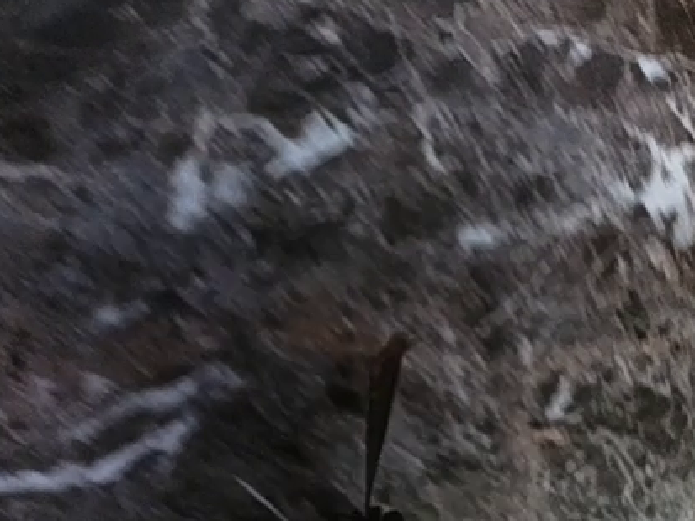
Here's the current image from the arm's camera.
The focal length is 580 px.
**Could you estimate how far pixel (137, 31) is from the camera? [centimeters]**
I'd estimate 12.7 cm.

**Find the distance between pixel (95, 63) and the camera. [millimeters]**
I'd estimate 125 mm.

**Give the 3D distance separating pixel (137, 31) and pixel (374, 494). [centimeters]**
The distance is about 11.9 cm.

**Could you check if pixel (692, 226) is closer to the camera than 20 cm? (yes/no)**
yes

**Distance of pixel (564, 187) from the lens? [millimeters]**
I'd estimate 127 mm.

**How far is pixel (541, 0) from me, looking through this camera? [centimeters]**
Around 13.7 cm.

